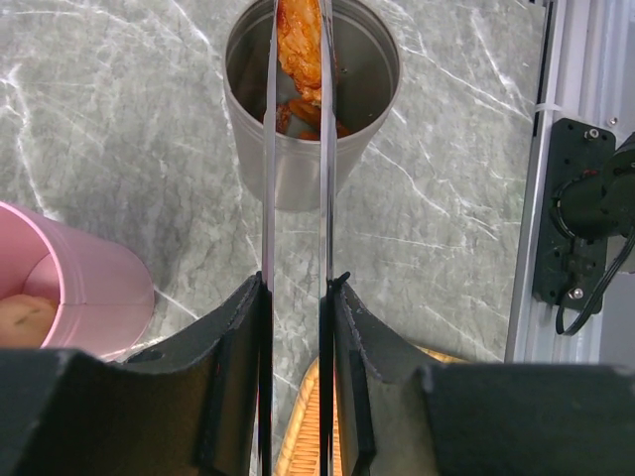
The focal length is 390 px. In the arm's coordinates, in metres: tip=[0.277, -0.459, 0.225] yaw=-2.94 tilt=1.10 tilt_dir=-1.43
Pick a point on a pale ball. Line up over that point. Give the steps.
Pale ball: pixel (25, 319)
Spot straight below the gripper: (281, 308)
Gap right in the picture ~ -0.178 m
Gap up in the picture ~ -0.015 m
Picture right, in the arm's axes = (cos(yaw), sin(yaw)) = (cos(-2.94), sin(-2.94)) = (-0.980, -0.200)
Picture up, in the arm's axes = (-sin(yaw), cos(yaw)) = (0.200, -0.980)
Move = gap right * picture right + gap up * picture up = -0.178 * (-0.980, -0.200) + (-0.015) * (0.200, -0.980) = (0.171, 0.050) m
Goal = tip + move = (0.277, -0.459) + (0.171, 0.050) = (0.448, -0.409) m
Distance to move = sqrt(0.171**2 + 0.050**2) = 0.178 m
Lined up already (within 0.02 m)? 0.178 >= 0.02, so no
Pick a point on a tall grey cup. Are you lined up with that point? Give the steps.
Tall grey cup: pixel (298, 169)
Spot straight below the gripper: (281, 308)
Gap right in the picture ~ 0.003 m
Gap up in the picture ~ 0.082 m
Picture right, in the arm's axes = (cos(yaw), sin(yaw)) = (cos(-2.94), sin(-2.94)) = (-0.980, -0.200)
Picture up, in the arm's axes = (-sin(yaw), cos(yaw)) = (0.200, -0.980)
Move = gap right * picture right + gap up * picture up = 0.003 * (-0.980, -0.200) + 0.082 * (0.200, -0.980) = (0.013, -0.081) m
Goal = tip + move = (0.277, -0.459) + (0.013, -0.081) = (0.290, -0.540) m
Distance to move = sqrt(0.013**2 + (-0.081)**2) = 0.082 m
Lined up (within 0.02 m)? 0.082 >= 0.02, so no
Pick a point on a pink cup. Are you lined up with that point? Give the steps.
Pink cup: pixel (89, 288)
Spot straight below the gripper: (281, 308)
Gap right in the picture ~ -0.110 m
Gap up in the picture ~ 0.003 m
Picture right, in the arm's axes = (cos(yaw), sin(yaw)) = (cos(-2.94), sin(-2.94)) = (-0.980, -0.200)
Picture up, in the arm's axes = (-sin(yaw), cos(yaw)) = (0.200, -0.980)
Move = gap right * picture right + gap up * picture up = -0.110 * (-0.980, -0.200) + 0.003 * (0.200, -0.980) = (0.108, 0.019) m
Goal = tip + move = (0.277, -0.459) + (0.108, 0.019) = (0.385, -0.440) m
Distance to move = sqrt(0.108**2 + 0.019**2) = 0.110 m
Lined up (within 0.02 m)? 0.110 >= 0.02, so no
